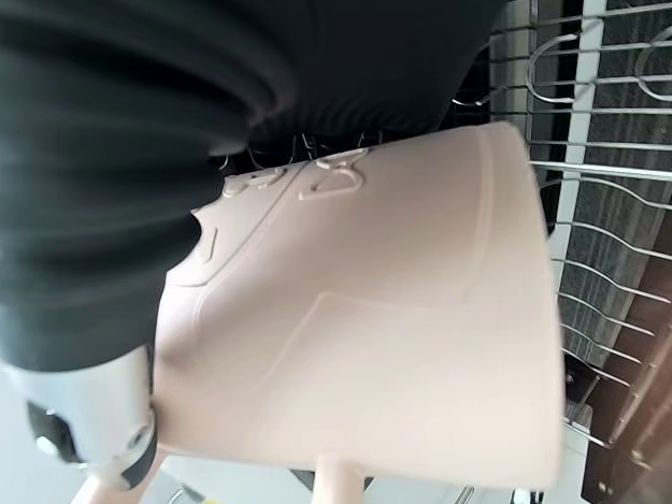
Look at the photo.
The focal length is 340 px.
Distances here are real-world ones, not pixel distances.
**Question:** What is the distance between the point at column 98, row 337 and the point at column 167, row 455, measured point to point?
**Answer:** About 1.3in

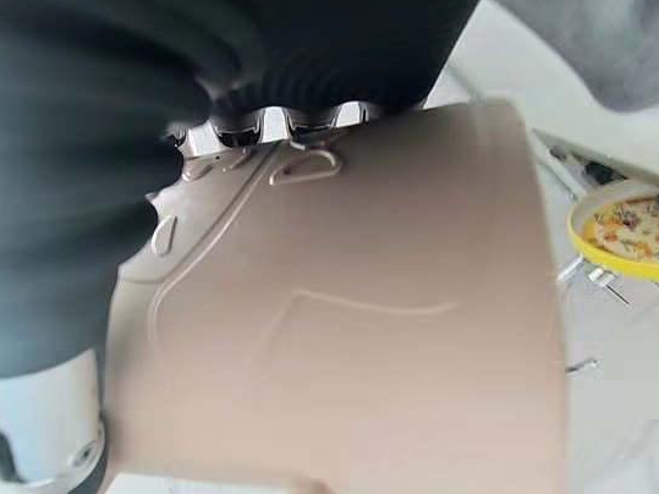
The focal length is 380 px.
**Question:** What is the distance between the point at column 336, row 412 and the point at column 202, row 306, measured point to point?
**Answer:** About 1.4in

